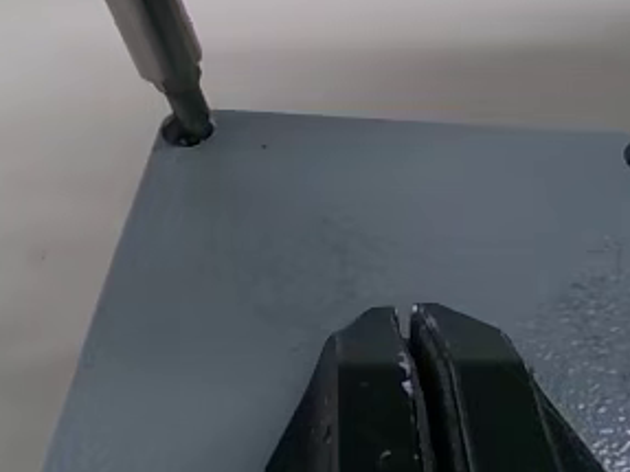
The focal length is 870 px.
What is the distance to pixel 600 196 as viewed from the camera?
0.117 m

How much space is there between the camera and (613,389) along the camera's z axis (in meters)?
0.097

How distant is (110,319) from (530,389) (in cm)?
5.2

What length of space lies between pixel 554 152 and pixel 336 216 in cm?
3.3

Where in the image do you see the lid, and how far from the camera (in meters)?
(409, 290), 0.108 meters

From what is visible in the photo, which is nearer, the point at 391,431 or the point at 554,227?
the point at 391,431

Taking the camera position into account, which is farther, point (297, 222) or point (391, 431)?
point (297, 222)

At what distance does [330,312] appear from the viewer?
106 millimetres

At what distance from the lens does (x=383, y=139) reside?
0.125 meters

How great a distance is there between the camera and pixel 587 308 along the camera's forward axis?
105mm

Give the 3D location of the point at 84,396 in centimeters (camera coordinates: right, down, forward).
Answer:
(-2.7, 1.9, 10.1)

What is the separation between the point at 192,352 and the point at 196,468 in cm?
1.5

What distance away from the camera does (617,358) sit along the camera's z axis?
100 mm

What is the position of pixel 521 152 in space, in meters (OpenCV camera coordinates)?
(0.029, -0.012, 0.122)

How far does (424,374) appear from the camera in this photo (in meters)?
0.094

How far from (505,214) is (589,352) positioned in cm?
2.3

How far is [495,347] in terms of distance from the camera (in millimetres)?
92
